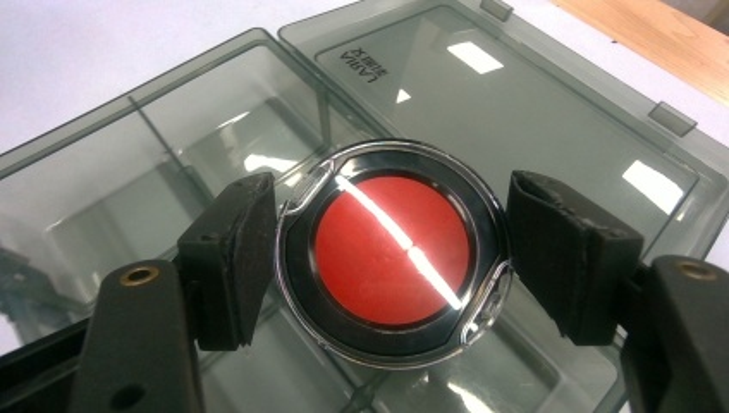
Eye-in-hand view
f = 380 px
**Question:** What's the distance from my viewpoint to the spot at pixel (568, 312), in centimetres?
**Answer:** approximately 7.4 cm

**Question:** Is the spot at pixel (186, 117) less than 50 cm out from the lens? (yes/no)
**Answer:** yes

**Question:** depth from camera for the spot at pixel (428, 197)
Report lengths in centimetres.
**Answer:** approximately 9.1 cm

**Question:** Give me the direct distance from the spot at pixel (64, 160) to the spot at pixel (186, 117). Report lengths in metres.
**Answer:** approximately 0.061 m

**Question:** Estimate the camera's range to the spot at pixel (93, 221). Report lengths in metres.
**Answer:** approximately 0.169 m

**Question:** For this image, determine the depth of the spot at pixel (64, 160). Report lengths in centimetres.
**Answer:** approximately 18.4 cm

